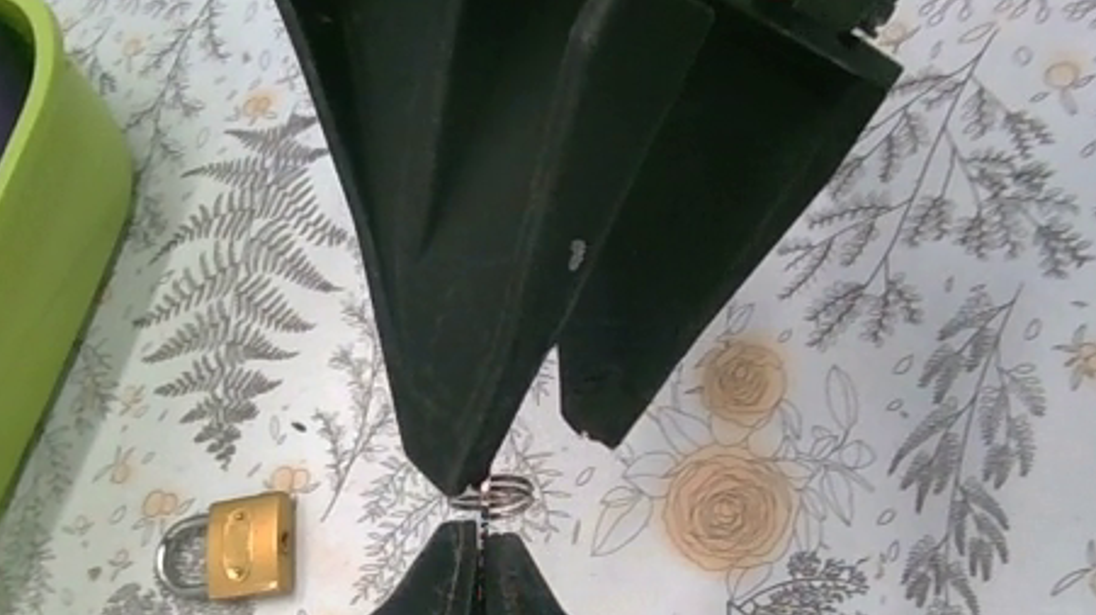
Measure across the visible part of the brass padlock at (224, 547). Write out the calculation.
Physical size: about 3.6 cm
Edges: (224, 501), (224, 599)
Apparent size = 599 - 501 = 98 px
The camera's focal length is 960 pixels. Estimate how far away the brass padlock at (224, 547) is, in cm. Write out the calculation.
Depth = focal length * physical size / apparent size = 960 * 3.6 / 98 = 35.3 cm
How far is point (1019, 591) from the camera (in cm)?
26.1
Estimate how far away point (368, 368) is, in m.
0.360
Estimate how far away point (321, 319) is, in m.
0.375
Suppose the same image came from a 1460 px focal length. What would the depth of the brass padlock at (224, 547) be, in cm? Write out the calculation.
Depth = focal length * physical size / apparent size = 1460 * 3.6 / 98 = 53.6 cm
